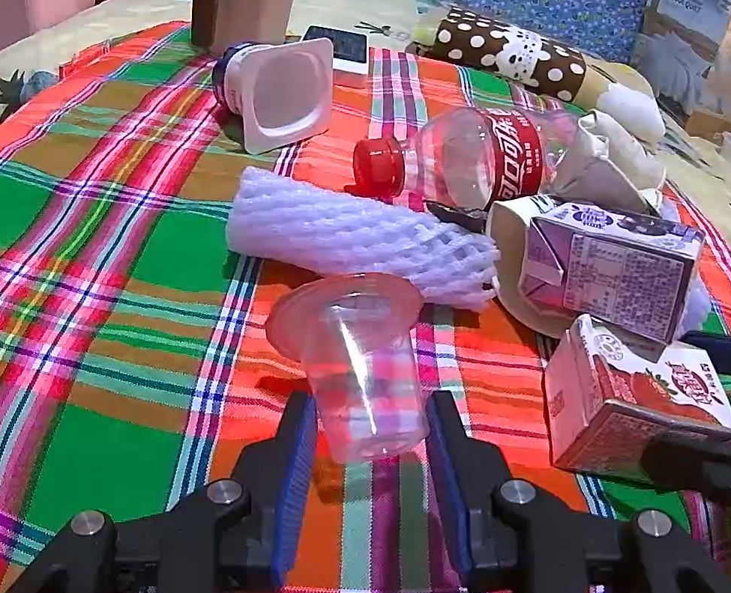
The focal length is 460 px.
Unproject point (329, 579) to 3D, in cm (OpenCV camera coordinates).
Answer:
(-1.0, 7.8, 11.0)

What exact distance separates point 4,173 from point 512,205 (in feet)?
0.852

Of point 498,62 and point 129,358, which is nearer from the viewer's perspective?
point 129,358

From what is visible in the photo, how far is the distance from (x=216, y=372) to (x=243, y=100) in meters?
0.154

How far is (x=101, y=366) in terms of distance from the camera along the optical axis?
0.138m

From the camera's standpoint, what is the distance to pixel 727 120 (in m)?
1.027

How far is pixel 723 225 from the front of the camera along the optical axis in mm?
613

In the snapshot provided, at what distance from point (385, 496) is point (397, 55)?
1.466 feet

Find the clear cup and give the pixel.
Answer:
[357,359]

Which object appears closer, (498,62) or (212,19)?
(212,19)

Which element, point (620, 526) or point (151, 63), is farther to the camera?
point (151, 63)

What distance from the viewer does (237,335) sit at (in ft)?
0.535

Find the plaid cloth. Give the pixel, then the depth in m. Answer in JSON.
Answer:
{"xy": [27, 284], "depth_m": 0.151}

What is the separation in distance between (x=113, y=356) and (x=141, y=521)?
8.6 cm

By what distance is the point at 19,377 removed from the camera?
12.4cm

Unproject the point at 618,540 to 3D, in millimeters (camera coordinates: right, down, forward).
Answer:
(46, 45, 67)

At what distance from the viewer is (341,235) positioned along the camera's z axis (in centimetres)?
17.2

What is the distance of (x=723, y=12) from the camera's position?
786mm

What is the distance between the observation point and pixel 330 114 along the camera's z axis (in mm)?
276
